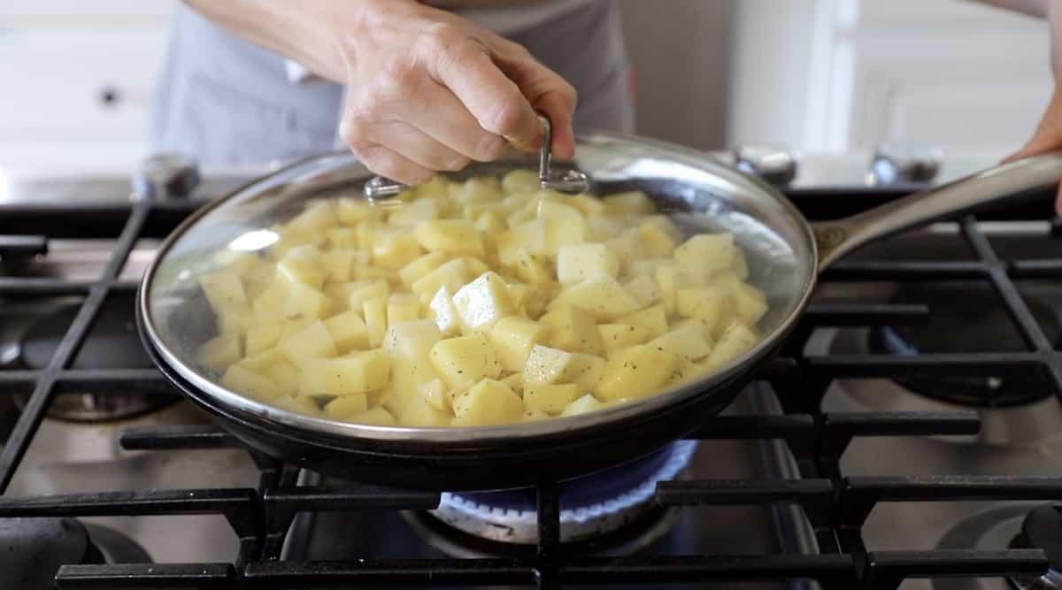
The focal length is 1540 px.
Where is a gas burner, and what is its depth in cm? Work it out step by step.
Position in the image: (581, 510)
Endpoints: (415, 527), (687, 463)
Apparent size = √((687 − 415)² + (527 − 463)²) = 279 px
Real size ≈ 12.9 cm
Distance from the camera = focal length × real size ÷ apparent size = 1540 × 12.9 ÷ 279 = 71.2 cm
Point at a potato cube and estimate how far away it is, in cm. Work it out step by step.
Position in the image: (345, 373)
Endpoints: (298, 383), (389, 366)
Apparent size = √((389 − 298)² + (383 − 366)²) = 93 px
Real size ≈ 4.1 cm
Distance from the camera = focal length × real size ÷ apparent size = 1540 × 4.1 ÷ 93 = 67.9 cm
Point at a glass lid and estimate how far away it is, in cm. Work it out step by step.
Position in the image: (480, 293)
Endpoints: (145, 314), (814, 266)
Apparent size = √((814 − 145)² + (314 − 266)²) = 671 px
Real size ≈ 31.6 cm
Distance from the camera = focal length × real size ÷ apparent size = 1540 × 31.6 ÷ 671 = 72.5 cm
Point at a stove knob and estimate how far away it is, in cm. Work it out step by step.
Position in the image: (904, 164)
Endpoints: (871, 166), (943, 159)
Apparent size = √((943 − 871)² + (166 − 159)²) = 72 px
Real size ≈ 4.4 cm
Distance from the camera = focal length × real size ÷ apparent size = 1540 × 4.4 ÷ 72 = 94.1 cm
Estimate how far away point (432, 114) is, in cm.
70.8
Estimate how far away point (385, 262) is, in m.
0.762
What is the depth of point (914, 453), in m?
0.767
